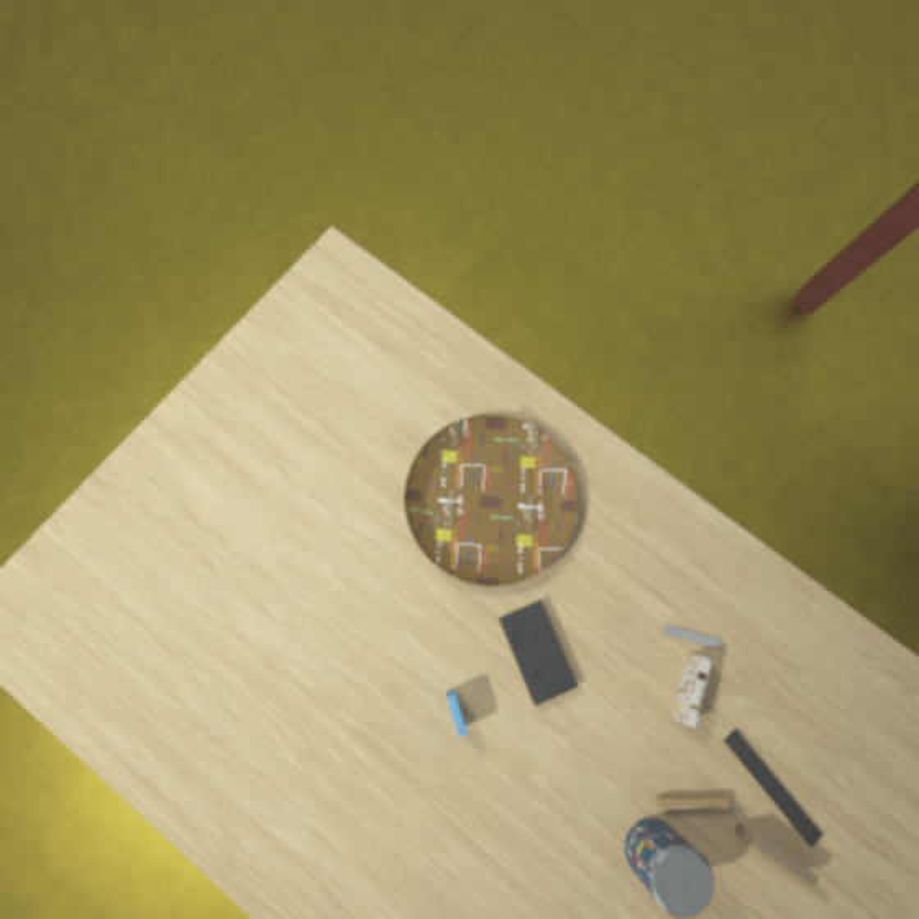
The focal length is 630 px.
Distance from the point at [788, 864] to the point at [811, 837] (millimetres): 73
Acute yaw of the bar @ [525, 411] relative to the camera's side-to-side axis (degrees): 46
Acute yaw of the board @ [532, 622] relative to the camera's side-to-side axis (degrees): 68
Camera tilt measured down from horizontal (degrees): 76
